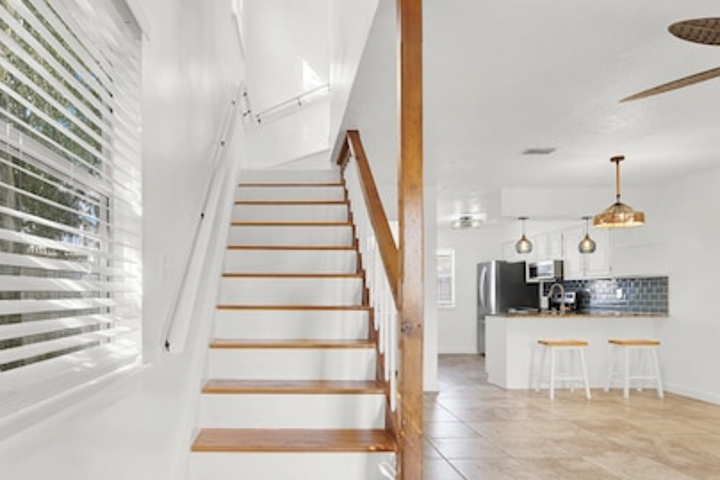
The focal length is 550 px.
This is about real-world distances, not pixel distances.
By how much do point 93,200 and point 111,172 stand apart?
0.39 feet

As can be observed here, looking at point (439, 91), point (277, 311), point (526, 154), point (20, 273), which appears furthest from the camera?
point (526, 154)

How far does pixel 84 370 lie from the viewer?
4.39ft

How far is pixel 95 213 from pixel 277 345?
5.45 ft

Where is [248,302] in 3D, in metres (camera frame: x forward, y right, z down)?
(3.63, -0.76, 0.43)

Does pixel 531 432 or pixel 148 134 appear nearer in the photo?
pixel 148 134

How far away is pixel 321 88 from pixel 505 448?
510cm

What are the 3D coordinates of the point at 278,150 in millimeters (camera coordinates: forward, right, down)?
(7302, -1103, -1163)

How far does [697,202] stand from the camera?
21.6 ft

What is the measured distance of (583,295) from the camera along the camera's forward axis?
333 inches

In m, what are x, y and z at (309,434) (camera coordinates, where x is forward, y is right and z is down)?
(2.56, -0.25, 0.94)

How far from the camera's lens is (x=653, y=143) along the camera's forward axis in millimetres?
5277

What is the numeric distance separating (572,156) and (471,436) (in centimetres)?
289

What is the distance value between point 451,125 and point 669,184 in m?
3.74

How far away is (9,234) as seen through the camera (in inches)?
38.5

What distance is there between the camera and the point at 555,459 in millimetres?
3810

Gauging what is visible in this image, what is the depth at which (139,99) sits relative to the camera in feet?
6.07

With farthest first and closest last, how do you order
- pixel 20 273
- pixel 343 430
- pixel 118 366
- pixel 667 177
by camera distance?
1. pixel 667 177
2. pixel 343 430
3. pixel 118 366
4. pixel 20 273

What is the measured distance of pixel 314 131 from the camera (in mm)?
7488

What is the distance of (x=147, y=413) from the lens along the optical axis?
5.84 feet

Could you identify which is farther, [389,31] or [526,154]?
[526,154]

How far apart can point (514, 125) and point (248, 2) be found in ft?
13.4
